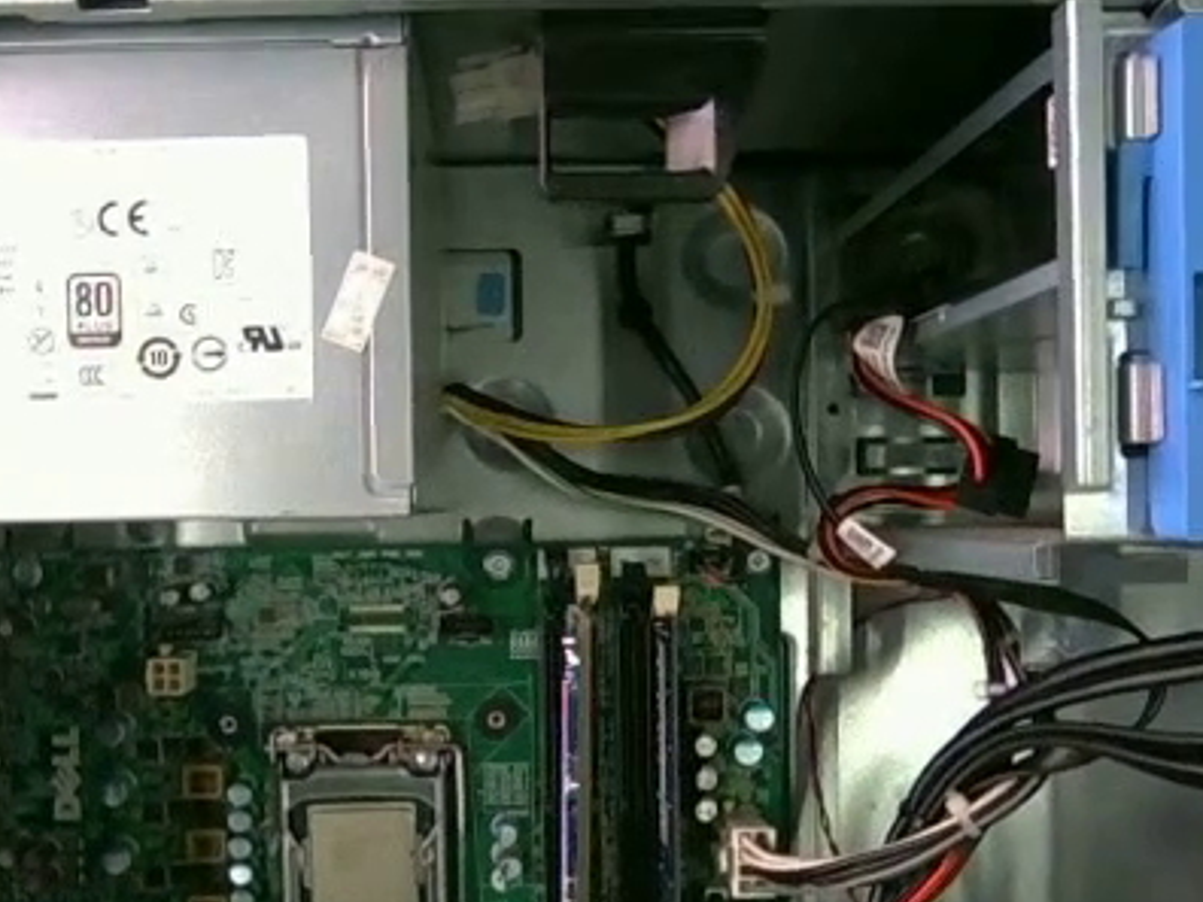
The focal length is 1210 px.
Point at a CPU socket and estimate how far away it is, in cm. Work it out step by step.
Position in the image: (363, 788)
Edges: (284, 845), (448, 845)
Size in the image = 448 - 284 = 164 px
True size: about 4.5 cm
Depth = focal length * true size / size in the image = 1210 * 4.5 / 164 = 33.2 cm
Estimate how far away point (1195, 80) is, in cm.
18.3
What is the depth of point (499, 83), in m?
0.256
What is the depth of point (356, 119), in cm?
19.4
